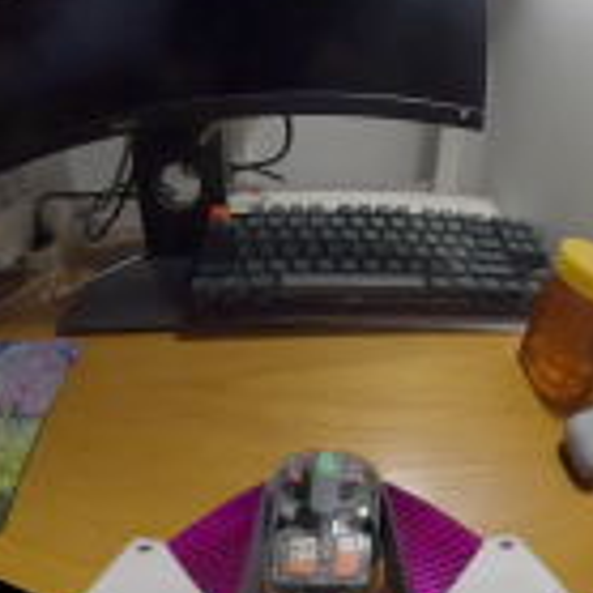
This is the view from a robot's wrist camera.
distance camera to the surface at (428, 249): 32.9 centimeters.
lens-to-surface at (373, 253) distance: 32.4 centimeters.
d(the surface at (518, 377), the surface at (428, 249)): 14.1 centimeters.
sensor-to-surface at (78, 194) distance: 42.7 centimeters.
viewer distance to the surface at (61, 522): 16.9 centimeters.
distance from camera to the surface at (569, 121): 27.1 centimeters.
